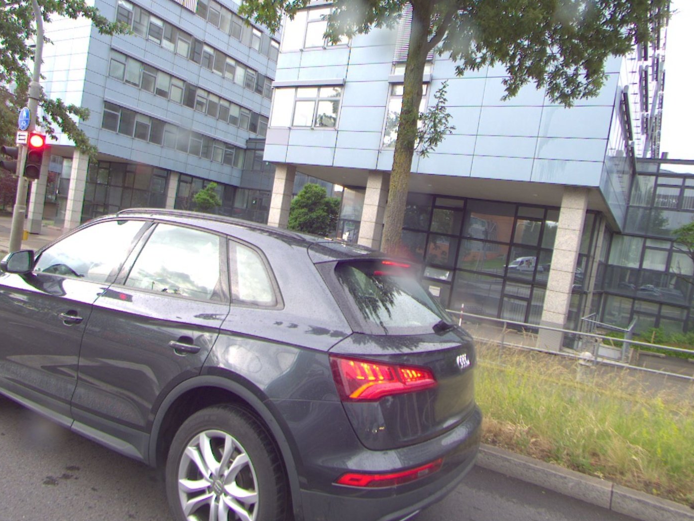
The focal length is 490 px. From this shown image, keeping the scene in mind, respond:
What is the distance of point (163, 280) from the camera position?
3322 mm

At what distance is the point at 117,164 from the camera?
128ft

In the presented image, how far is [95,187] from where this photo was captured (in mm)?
40511

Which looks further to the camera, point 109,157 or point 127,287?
point 109,157

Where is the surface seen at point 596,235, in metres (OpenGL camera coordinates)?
(11.23, 1.10, -22.86)

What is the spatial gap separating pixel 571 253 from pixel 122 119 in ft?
114

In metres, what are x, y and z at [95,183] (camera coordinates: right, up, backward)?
(-21.05, 6.16, -40.49)

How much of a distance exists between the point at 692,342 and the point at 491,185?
10860mm

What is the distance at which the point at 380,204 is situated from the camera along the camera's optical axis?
20.3m

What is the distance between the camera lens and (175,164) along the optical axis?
1487 inches

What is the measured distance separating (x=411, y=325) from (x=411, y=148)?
3521 millimetres

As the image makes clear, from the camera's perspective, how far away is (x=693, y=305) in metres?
27.1

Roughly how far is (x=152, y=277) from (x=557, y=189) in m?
17.0

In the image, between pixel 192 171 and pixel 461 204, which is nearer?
pixel 461 204

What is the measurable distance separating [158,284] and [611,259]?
30.7 m

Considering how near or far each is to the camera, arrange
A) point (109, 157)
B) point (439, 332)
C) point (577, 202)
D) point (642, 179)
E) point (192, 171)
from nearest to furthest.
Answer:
point (439, 332) → point (577, 202) → point (642, 179) → point (109, 157) → point (192, 171)

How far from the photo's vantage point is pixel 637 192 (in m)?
33.8

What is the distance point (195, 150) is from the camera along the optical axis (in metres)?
43.7

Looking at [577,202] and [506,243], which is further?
[506,243]

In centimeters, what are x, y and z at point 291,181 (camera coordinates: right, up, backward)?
(-262, 356, -2310)

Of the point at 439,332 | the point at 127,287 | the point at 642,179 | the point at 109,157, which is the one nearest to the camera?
the point at 439,332

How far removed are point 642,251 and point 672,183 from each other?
151 inches

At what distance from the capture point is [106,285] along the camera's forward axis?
121 inches
